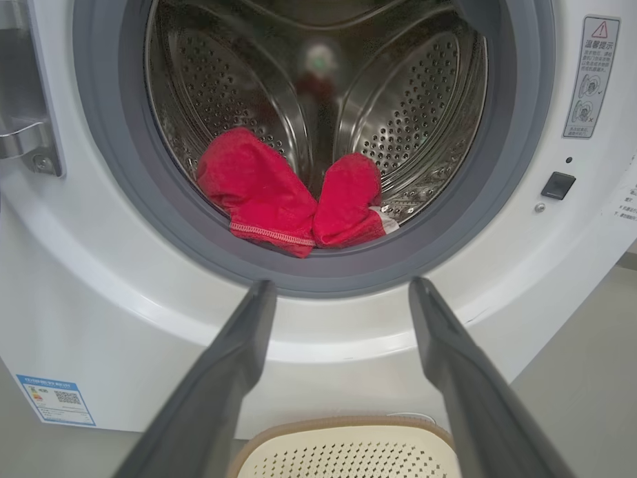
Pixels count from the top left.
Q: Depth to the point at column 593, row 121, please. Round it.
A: It's 25 cm away.
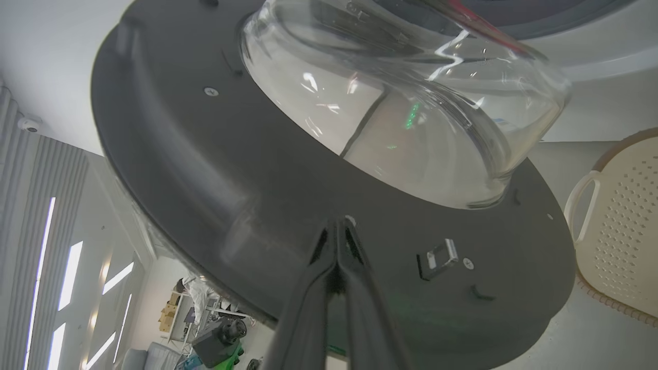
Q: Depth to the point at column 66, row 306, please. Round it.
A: It's 304 cm away.
